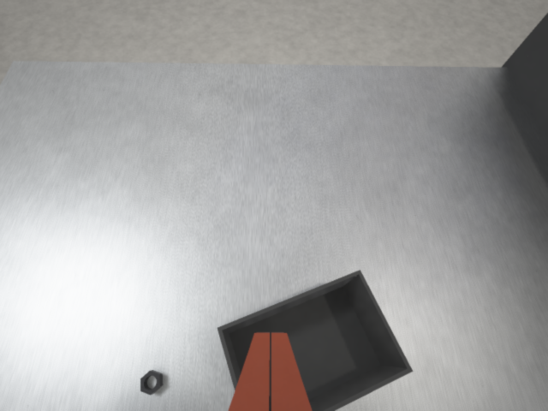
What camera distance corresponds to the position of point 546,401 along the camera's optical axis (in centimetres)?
31.1

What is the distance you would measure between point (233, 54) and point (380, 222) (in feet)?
6.212

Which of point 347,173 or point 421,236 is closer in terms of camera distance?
point 421,236

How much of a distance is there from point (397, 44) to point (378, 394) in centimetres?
231.8

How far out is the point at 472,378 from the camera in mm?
317

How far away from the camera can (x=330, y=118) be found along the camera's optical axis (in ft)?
1.565

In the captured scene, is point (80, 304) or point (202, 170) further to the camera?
point (202, 170)

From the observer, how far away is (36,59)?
1.833 meters

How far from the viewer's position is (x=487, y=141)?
0.469 m

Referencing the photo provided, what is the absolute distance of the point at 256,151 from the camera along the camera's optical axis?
0.442 metres

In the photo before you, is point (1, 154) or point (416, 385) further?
point (1, 154)

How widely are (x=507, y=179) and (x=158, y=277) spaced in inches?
20.32

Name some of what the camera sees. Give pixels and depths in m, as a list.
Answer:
- bin [325,342]: 0.325 m
- nut [145,379]: 0.297 m

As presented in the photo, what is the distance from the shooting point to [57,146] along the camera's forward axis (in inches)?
16.97

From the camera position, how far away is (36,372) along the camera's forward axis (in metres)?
0.304

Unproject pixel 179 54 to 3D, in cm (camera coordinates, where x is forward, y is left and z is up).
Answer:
(190.8, 62.4, 99.7)

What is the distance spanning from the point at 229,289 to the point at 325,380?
0.144 metres

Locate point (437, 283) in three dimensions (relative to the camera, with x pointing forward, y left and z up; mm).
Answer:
(362, -204, -98)
